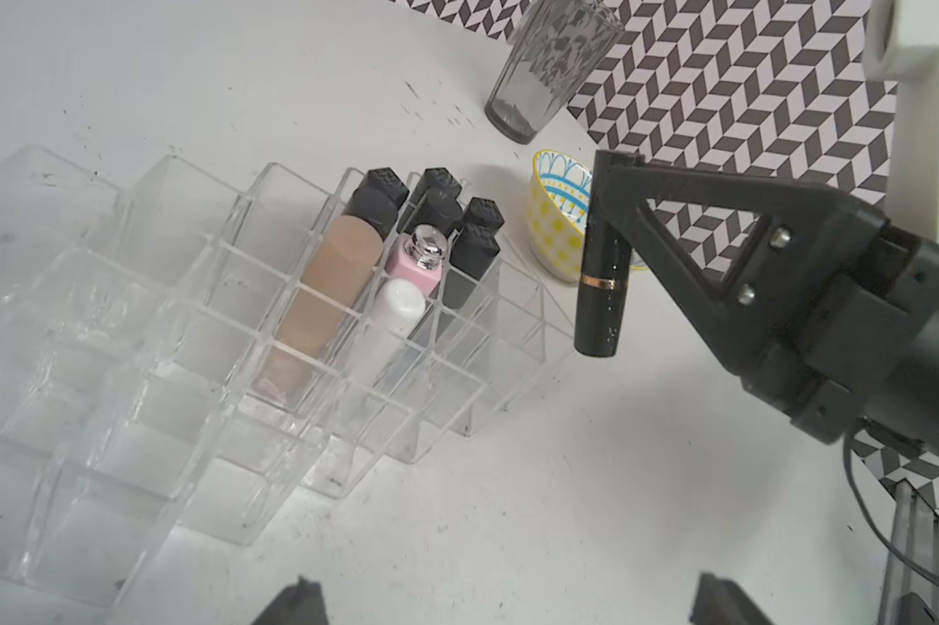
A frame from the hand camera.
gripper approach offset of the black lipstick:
140 millimeters.
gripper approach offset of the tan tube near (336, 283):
131 millimeters.
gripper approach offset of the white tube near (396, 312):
136 millimeters.
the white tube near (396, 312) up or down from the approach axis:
Down.
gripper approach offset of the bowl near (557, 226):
322 millimeters.
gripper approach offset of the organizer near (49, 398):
92 millimeters.
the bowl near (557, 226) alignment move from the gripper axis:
52 millimeters right, 70 millimeters down.
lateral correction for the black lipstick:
Right.
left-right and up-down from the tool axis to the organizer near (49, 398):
150 millimeters left, 35 millimeters down.
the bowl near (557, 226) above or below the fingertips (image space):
Above.
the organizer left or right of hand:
Left.
